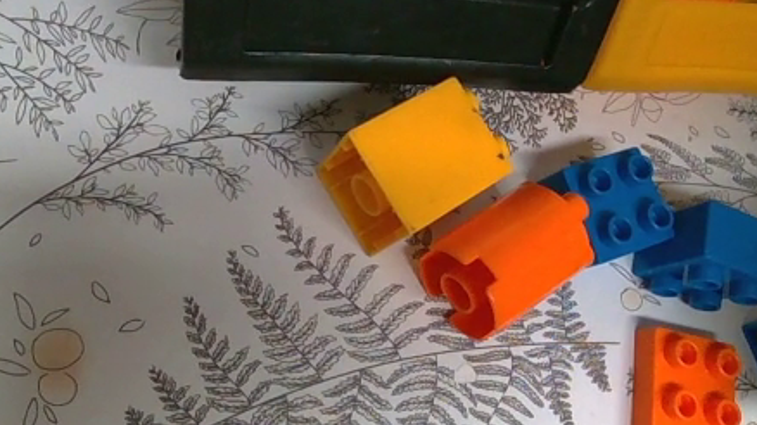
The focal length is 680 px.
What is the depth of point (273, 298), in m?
0.193
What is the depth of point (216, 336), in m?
0.187
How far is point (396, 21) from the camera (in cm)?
17.9
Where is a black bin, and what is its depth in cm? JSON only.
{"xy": [289, 0], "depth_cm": 16.8}
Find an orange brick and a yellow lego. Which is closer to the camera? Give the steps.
Orange brick: pixel (685, 372), depth ≈ 21.2 cm
Yellow lego: pixel (427, 156), depth ≈ 18.1 cm
Compare the depths: 18.1 < 21.2
Answer: yellow lego
